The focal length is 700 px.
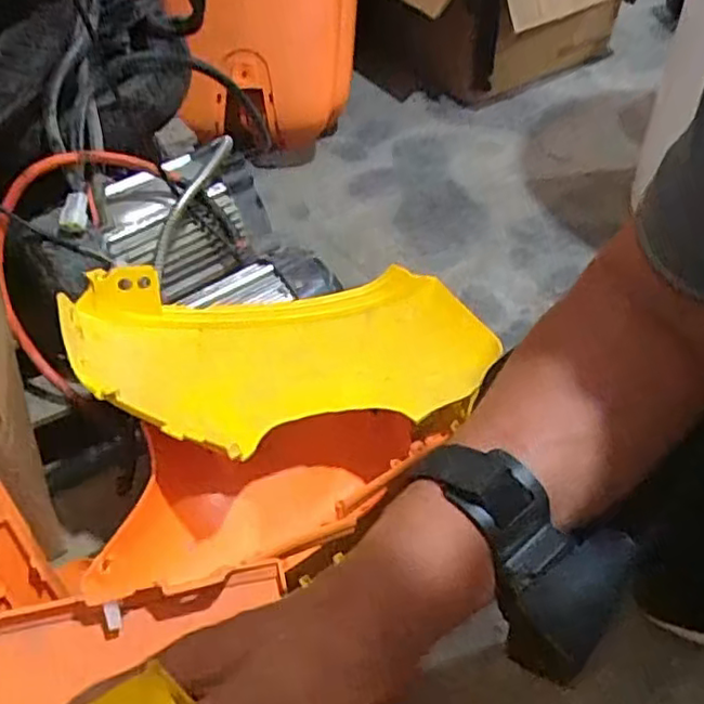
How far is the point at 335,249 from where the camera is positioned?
3.247 feet

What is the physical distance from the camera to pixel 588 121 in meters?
1.242

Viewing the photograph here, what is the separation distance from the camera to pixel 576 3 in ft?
3.787

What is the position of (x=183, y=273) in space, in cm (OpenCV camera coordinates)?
(-17.1, -8.0, 71.4)

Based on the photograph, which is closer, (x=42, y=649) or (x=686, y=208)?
(x=686, y=208)

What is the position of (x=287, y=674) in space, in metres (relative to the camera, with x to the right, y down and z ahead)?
(-0.020, 0.102, 0.223)

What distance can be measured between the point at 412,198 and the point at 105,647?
79.7 cm

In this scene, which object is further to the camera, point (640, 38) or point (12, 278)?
point (640, 38)

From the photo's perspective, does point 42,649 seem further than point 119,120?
No

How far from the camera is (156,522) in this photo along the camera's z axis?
0.496 meters

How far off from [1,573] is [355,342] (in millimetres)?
323

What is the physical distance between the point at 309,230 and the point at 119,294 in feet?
1.464

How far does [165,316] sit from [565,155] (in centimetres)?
83.5

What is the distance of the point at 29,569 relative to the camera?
17.74 inches

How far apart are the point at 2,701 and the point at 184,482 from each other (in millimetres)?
186

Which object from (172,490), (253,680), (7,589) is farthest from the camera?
(172,490)

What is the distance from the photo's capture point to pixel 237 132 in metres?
1.052

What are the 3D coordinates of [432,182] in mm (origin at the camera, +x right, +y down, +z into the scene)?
(125, -262, 1088)

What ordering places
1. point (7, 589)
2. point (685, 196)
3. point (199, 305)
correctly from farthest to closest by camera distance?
point (199, 305)
point (7, 589)
point (685, 196)

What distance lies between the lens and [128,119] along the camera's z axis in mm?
722

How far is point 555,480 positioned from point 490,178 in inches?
35.13

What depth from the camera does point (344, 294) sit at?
670mm

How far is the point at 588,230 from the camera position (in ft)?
3.455
